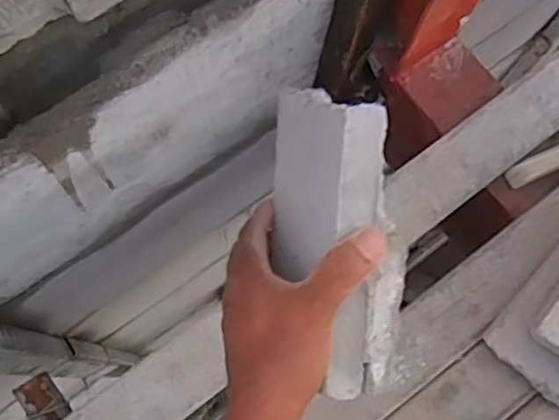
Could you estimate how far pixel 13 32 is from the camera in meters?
0.594

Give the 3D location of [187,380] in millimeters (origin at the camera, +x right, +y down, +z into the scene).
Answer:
(-101, 187, 684)

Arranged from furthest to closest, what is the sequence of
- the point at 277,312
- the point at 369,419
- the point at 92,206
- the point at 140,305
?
1. the point at 140,305
2. the point at 92,206
3. the point at 369,419
4. the point at 277,312

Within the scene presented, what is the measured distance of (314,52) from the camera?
2.798 feet

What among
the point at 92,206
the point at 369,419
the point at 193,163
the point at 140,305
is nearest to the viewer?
the point at 369,419

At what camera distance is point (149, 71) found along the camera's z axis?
24.50 inches

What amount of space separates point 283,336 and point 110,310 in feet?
3.600

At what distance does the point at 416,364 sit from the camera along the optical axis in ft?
2.296

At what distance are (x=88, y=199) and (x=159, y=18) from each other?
0.248 m

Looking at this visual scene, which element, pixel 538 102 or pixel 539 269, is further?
pixel 538 102

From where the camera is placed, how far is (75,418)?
0.663 metres

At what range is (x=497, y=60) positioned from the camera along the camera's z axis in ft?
6.368

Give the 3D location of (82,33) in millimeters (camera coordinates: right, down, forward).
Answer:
(-205, -182, 658)

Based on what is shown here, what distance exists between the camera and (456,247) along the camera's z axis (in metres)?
0.977

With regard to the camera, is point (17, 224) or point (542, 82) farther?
point (542, 82)

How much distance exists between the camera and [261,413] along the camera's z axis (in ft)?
1.195

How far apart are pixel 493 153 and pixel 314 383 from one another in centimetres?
49.0

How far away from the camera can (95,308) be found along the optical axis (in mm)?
1343

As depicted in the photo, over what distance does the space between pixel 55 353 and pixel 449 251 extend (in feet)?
2.432

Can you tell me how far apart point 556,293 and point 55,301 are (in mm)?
921

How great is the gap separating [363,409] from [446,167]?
0.296 meters

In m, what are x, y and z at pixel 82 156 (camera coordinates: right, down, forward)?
(-0.211, -0.057, 0.671)
